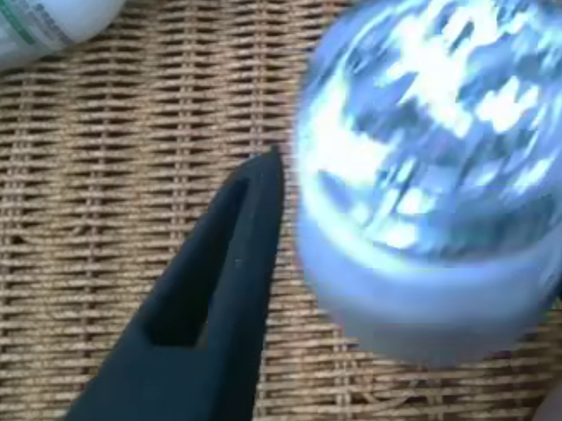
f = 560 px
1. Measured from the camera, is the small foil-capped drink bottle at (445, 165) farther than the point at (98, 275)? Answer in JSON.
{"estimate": false}
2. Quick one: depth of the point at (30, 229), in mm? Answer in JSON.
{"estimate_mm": 215}
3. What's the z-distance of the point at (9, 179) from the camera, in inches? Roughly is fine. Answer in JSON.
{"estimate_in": 9}
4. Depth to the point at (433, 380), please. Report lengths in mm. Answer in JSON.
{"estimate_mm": 184}
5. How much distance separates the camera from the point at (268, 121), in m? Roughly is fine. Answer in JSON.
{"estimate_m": 0.22}
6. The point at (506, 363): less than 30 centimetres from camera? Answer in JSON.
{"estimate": true}
